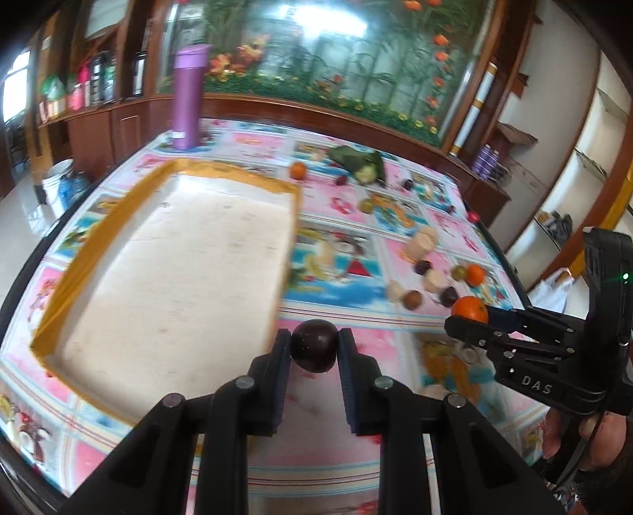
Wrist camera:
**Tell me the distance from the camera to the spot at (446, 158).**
47.5 inches

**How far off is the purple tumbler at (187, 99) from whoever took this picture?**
12.7 inches

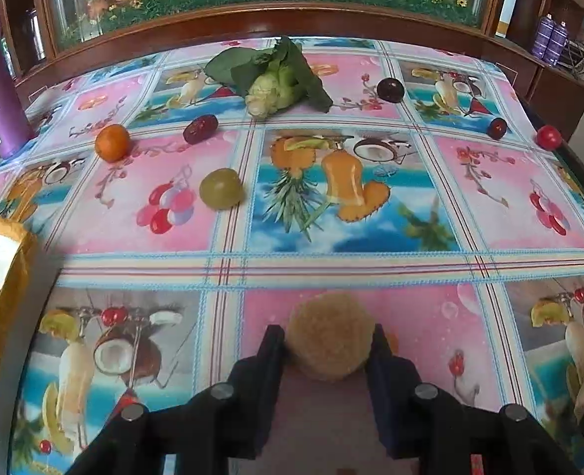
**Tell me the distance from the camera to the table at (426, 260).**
6.2 inches

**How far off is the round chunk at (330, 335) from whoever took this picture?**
3.7 inches

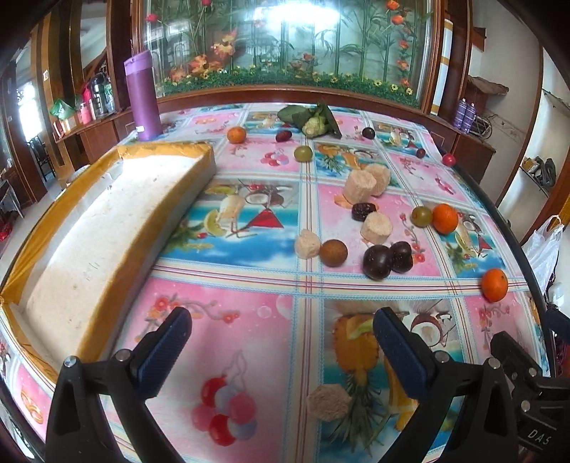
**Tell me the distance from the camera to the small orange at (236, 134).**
12.7 inches

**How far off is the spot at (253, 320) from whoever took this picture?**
5.6 inches

